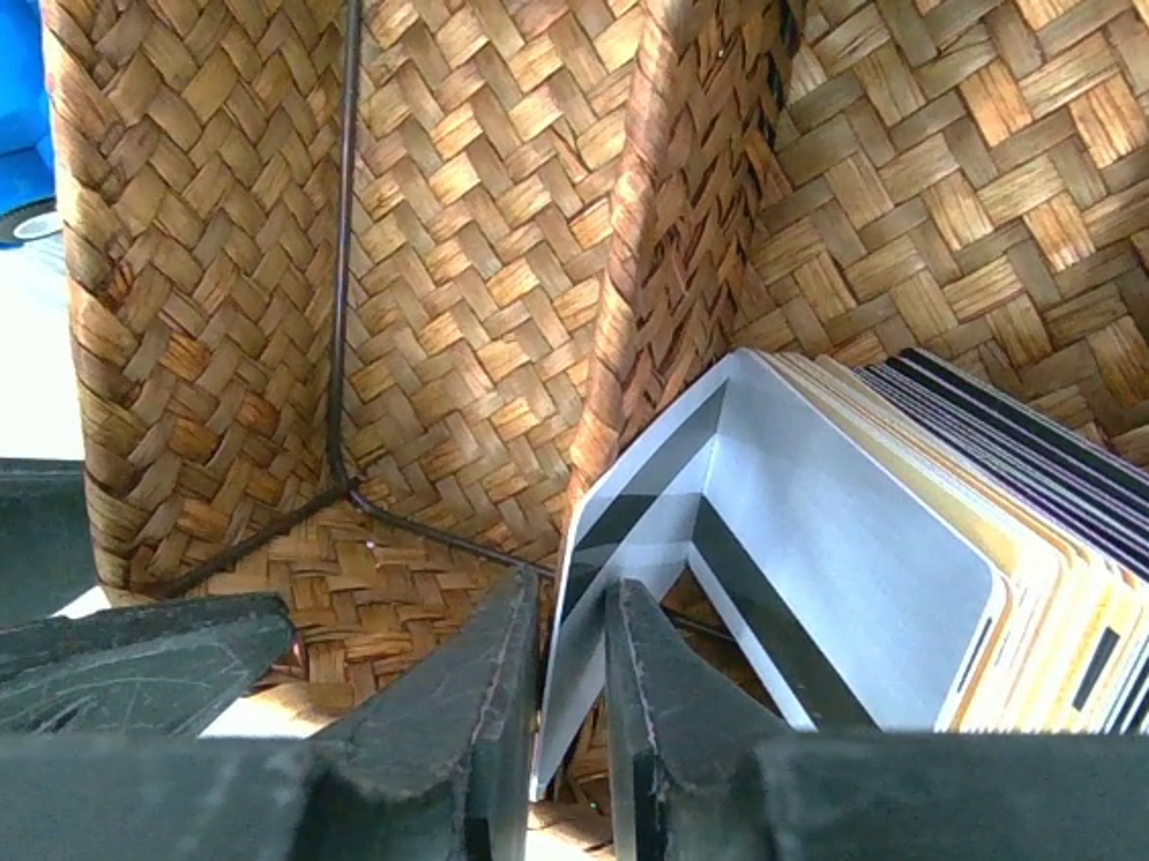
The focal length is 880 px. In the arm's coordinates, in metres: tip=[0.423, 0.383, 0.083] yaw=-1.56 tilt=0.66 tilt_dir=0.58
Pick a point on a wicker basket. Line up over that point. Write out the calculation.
Wicker basket: at (1013, 184)
Where the gripper would land: (679, 484)
Error right in the image ≈ 0.060 m
Error up in the image ≈ 0.066 m
Image right, in the arm's axes = (cos(yaw), sin(yaw)) = (cos(-1.56), sin(-1.56)) = (0.011, -1.000)
Image up, in the arm's axes = (-sin(yaw), cos(yaw)) = (1.000, 0.011)
Move = error right × image right + error up × image up = 0.060 × (0.011, -1.000) + 0.066 × (1.000, 0.011) = (0.067, -0.059) m
New position = tip + move = (0.423, 0.383) + (0.067, -0.059) = (0.490, 0.324) m
Length of the move = √(0.067² + (-0.059)²) = 0.089 m
Lined up before the move (within 0.02 m)? 0.089 ≥ 0.02, so no
